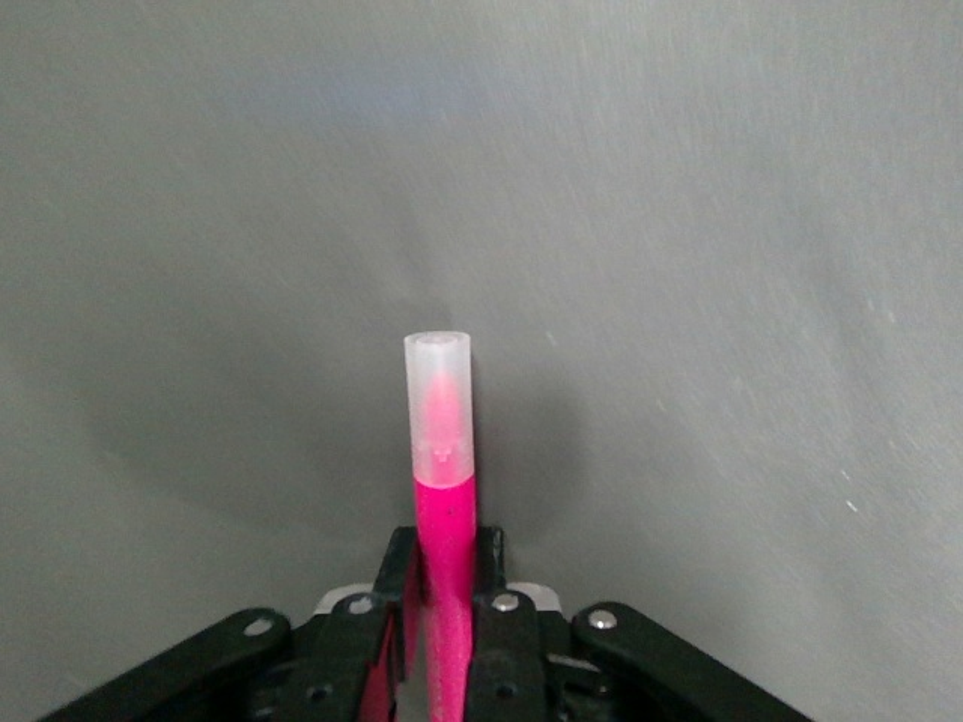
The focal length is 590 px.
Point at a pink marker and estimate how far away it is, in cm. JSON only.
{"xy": [440, 354], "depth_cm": 13.4}
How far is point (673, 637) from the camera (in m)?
0.105
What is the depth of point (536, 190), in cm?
14.3
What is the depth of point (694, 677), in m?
0.094
